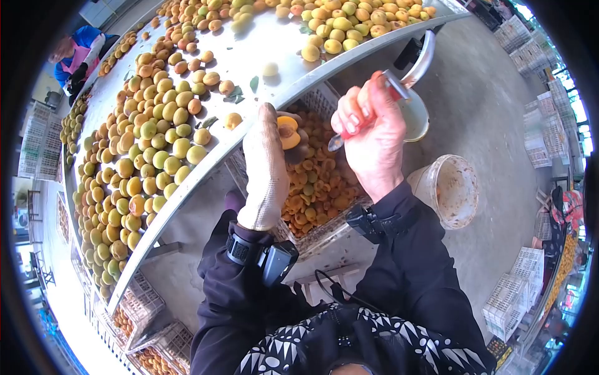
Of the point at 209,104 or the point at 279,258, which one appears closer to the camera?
the point at 279,258

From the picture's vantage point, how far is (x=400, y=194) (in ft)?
0.708

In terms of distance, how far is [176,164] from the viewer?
0.310m

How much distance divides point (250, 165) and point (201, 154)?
0.160 m

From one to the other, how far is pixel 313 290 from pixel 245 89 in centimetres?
71.4

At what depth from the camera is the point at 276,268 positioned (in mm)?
233

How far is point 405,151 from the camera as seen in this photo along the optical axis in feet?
2.388

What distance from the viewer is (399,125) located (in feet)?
0.539

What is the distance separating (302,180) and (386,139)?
44.5 cm

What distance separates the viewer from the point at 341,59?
0.979ft

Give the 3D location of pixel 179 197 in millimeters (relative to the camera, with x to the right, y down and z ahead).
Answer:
(-221, -4, 282)

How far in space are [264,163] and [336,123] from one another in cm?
9.7

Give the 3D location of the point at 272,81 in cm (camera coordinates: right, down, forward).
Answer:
(-7.2, -24.9, 34.6)

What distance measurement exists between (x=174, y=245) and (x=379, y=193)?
0.856 meters

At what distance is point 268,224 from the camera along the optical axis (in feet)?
0.772

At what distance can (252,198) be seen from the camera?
0.227 metres

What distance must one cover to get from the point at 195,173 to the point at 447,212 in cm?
86.9

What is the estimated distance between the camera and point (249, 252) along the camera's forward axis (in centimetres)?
23.1

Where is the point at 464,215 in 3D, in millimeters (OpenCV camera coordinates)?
(599, 62, 545)
